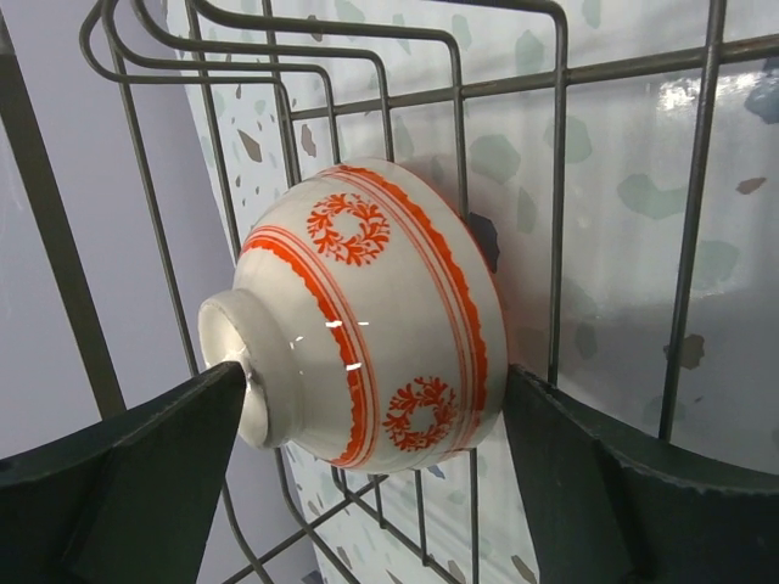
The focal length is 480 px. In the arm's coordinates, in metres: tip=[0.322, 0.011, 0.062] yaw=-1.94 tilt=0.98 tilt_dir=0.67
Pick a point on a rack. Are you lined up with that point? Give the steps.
Rack: pixel (715, 54)
Spot straight below the gripper: (371, 374)
Offset right in the image ≈ 0.060 m
Offset up in the image ≈ 0.090 m
Image right, in the arm's axes = (cos(yaw), sin(yaw)) = (cos(-1.94), sin(-1.94)) = (-0.361, -0.933)
Image up, in the arm's axes = (-sin(yaw), cos(yaw)) = (0.933, -0.361)
Move = offset right × image right + offset up × image up = 0.060 × (-0.361, -0.933) + 0.090 × (0.933, -0.361) = (0.062, -0.088) m
Goal = tip + move = (0.322, 0.011) + (0.062, -0.088) = (0.384, -0.077) m
Length of the move = √(0.062² + (-0.088)²) = 0.108 m
Lined up (within 0.02 m)? 0.108 ≥ 0.02, so no
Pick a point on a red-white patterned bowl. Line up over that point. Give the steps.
Red-white patterned bowl: pixel (358, 316)
Spot straight below the gripper: (371, 374)
Offset right in the image ≈ 0.011 m (measured in the arm's xy plane; from this camera angle, the point appears left of the landing spot)
Offset up in the image ≈ 0.027 m
Image right, in the arm's axes = (cos(yaw), sin(yaw)) = (cos(-1.94), sin(-1.94)) = (-0.361, -0.933)
Image up, in the arm's axes = (-sin(yaw), cos(yaw)) = (0.933, -0.361)
Move = offset right × image right + offset up × image up = 0.011 × (-0.361, -0.933) + 0.027 × (0.933, -0.361) = (0.021, -0.020) m
Goal = tip + move = (0.322, 0.011) + (0.021, -0.020) = (0.343, -0.009) m
Length of the move = √(0.021² + (-0.020)²) = 0.029 m
Lined up already (within 0.02 m)? 0.029 ≥ 0.02, so no
